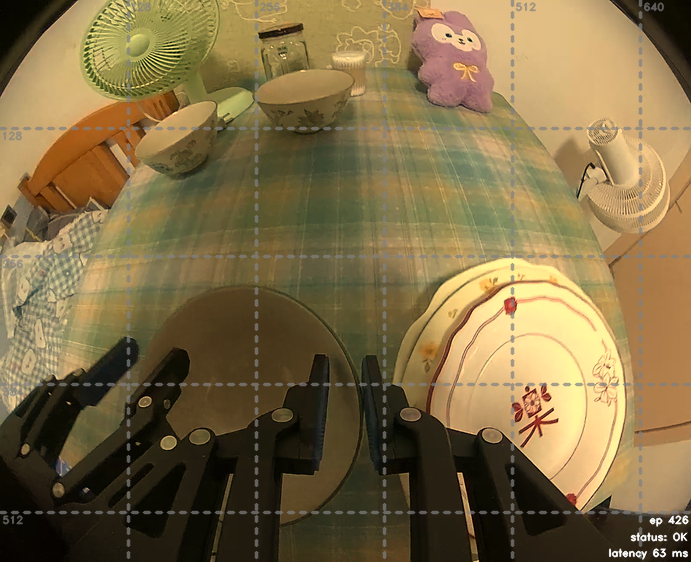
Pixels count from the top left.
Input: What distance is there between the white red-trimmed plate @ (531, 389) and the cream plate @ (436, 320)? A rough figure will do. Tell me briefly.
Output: About 9cm.
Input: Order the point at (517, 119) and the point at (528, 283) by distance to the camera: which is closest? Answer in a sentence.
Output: The closer one is the point at (528, 283).
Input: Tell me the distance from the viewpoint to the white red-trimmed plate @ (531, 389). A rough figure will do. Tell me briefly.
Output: Roughly 14cm from the viewpoint.
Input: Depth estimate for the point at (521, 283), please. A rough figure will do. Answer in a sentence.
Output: That's 15cm.
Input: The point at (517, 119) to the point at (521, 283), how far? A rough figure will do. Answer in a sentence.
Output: That's roughly 41cm.
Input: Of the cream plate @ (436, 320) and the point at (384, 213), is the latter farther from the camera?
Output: yep
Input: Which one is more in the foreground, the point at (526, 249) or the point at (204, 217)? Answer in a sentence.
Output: The point at (526, 249) is nearer the lens.
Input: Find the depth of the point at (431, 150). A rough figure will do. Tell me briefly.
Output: Somewhere near 28cm.
